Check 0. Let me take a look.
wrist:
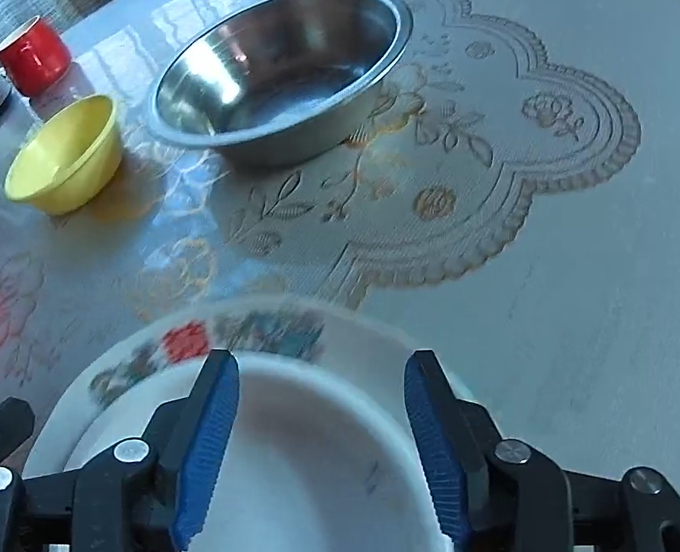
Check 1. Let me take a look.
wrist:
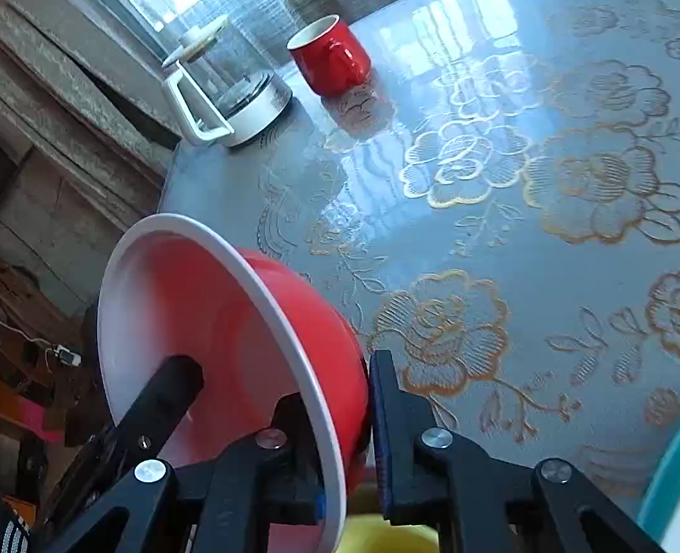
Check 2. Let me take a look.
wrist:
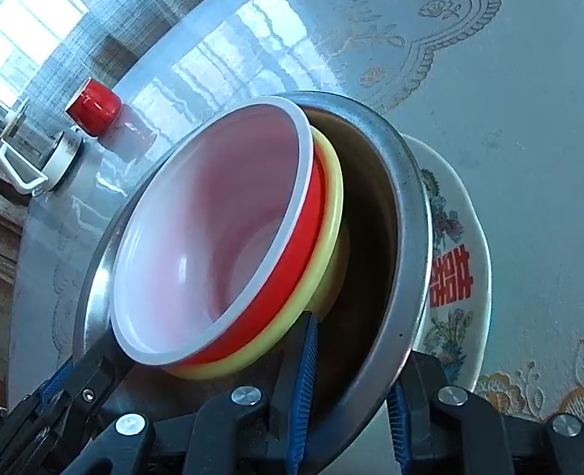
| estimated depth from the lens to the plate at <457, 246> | 12.7 cm |
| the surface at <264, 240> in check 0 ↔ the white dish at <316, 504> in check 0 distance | 14.1 cm |
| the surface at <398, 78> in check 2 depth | 24.4 cm |
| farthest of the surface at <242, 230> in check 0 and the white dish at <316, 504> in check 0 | The surface at <242, 230> in check 0 |
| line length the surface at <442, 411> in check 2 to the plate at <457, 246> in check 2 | 7.2 cm |
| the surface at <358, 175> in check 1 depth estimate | 36.1 cm |
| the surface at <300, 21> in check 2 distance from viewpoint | 38.5 cm |
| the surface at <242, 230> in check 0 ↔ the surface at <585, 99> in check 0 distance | 21.7 cm |
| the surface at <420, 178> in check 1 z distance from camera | 31.6 cm |
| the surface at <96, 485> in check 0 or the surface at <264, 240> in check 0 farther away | The surface at <264, 240> in check 0 |
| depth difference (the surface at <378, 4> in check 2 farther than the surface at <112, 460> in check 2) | 25.4 cm |
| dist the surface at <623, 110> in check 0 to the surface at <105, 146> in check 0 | 34.0 cm |
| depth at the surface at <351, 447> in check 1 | 8.5 cm |
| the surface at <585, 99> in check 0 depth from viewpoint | 23.8 cm |
